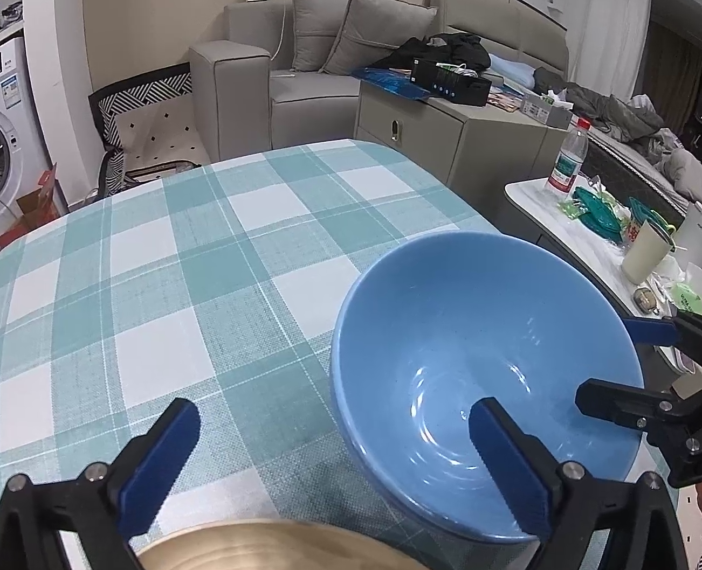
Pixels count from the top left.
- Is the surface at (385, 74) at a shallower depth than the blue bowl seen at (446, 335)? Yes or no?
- No.
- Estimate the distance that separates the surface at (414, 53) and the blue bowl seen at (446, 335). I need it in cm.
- 145.5 cm.
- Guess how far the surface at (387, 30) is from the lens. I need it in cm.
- 111.0 cm.
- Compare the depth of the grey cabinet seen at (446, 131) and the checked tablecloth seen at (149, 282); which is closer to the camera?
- The checked tablecloth.
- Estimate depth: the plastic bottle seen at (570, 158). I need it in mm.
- 606 mm.
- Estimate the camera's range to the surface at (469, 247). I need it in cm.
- 19.1 cm.
